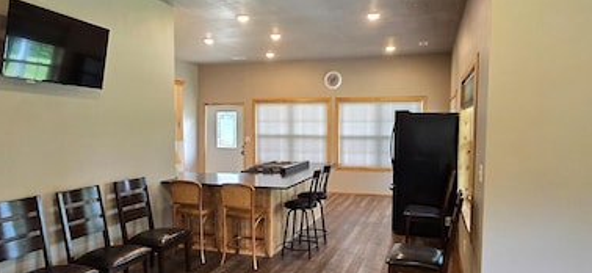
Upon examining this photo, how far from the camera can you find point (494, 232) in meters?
2.80

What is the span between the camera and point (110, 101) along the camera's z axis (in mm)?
4116

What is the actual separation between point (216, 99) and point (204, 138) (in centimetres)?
95

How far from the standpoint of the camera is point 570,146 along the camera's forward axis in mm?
2647

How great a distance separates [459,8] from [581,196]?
3.04 metres

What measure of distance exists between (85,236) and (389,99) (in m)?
6.48

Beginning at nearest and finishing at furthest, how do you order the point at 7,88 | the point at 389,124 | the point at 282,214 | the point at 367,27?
1. the point at 7,88
2. the point at 282,214
3. the point at 367,27
4. the point at 389,124

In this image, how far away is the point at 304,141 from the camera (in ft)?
30.9

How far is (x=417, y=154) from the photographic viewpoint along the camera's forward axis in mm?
5393

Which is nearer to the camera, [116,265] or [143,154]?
[116,265]

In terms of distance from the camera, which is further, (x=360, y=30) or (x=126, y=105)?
(x=360, y=30)

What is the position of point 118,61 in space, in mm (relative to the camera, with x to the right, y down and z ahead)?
(-1682, -698, 4181)

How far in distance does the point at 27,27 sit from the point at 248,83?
264 inches

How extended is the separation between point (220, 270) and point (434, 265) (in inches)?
84.4

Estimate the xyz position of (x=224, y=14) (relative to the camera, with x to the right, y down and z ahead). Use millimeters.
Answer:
(-867, -1465, 5394)

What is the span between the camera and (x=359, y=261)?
15.3 ft

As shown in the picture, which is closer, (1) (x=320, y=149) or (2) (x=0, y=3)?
(2) (x=0, y=3)

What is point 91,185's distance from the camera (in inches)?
150

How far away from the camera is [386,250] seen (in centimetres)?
509

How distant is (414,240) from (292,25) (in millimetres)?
3229

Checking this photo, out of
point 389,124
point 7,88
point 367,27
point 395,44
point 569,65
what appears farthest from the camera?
point 389,124

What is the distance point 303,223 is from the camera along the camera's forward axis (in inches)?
230

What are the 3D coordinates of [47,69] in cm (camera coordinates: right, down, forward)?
(-186, -49, 330)
